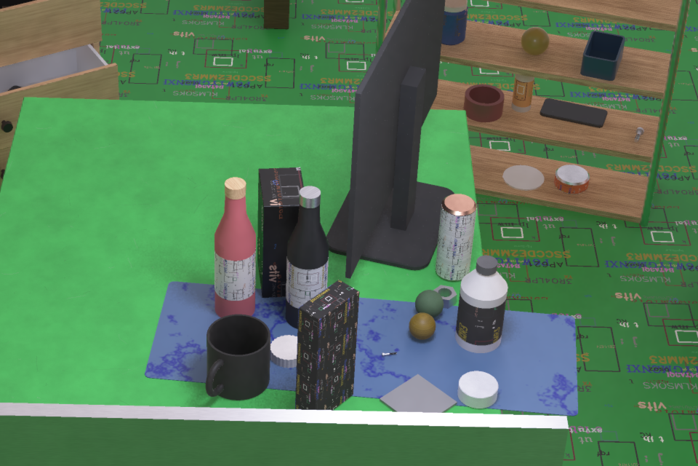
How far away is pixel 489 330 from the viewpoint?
2.464 m

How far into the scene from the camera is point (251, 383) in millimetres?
2375

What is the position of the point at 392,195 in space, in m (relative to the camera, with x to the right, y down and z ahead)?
(0.071, -0.061, 2.772)

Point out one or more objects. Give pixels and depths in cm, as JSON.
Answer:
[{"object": "can", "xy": [455, 237], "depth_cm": 256.2}, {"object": "cylinder", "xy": [478, 389], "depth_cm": 239.6}]

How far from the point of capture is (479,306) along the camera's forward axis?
2.436 metres

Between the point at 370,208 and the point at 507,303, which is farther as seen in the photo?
the point at 507,303

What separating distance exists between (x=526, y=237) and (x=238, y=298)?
1696 millimetres

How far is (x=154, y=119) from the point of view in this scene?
9.627 ft

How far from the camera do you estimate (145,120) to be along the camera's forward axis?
115.34 inches

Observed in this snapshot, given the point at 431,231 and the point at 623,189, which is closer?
the point at 431,231

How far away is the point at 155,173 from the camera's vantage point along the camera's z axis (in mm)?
2808

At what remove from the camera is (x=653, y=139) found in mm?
4089

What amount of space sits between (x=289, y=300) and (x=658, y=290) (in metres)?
1.662

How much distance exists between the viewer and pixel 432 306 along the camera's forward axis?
251.8 cm

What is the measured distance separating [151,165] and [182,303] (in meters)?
0.362

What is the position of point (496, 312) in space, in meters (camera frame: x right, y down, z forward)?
(0.212, 0.113, 2.447)

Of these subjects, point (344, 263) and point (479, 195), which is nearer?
point (344, 263)

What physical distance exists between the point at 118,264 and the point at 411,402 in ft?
1.741
